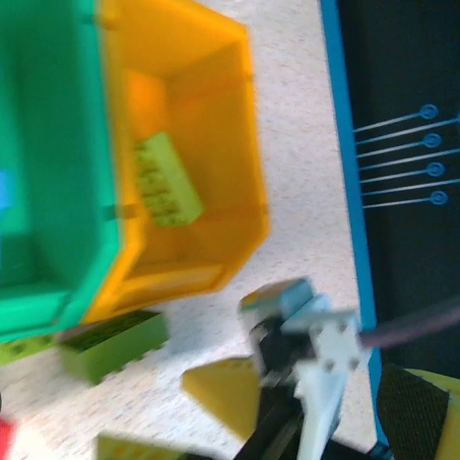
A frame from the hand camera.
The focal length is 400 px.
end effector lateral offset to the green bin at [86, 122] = 4.7 cm left
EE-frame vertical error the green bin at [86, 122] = 4.0 cm up
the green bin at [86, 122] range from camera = 17.8 cm
